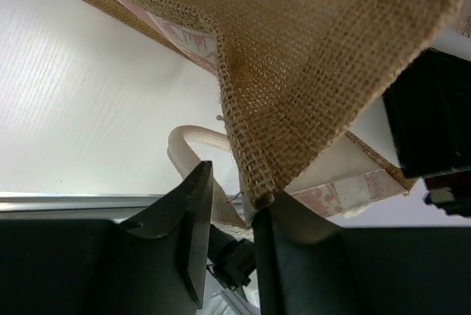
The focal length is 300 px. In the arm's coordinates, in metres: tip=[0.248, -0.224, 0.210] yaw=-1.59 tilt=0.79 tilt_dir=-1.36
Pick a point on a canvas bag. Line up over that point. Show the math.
Canvas bag: pixel (266, 176)
Where the gripper would land: (68, 46)
Offset right in the picture ≈ -0.020 m, ignoring height (the point only appears right of the landing spot because of the viewpoint)
Offset up in the picture ≈ 0.041 m, ignoring height (the point only appears below the landing spot because of the viewpoint)
Picture right, in the arm's axes = (cos(yaw), sin(yaw)) = (cos(-1.59), sin(-1.59)) = (-0.019, -1.000)
Picture up, in the arm's axes = (-sin(yaw), cos(yaw)) = (1.000, -0.019)
Move = offset right × picture right + offset up × picture up = -0.020 × (-0.019, -1.000) + 0.041 × (1.000, -0.019) = (0.041, 0.019) m
New position = tip + move = (0.248, -0.224) + (0.041, 0.019) = (0.289, -0.205) m
Distance to move = √(0.041² + 0.019²) = 0.045 m
Already lined up (within 0.02 m)? 0.045 ≥ 0.02, so no
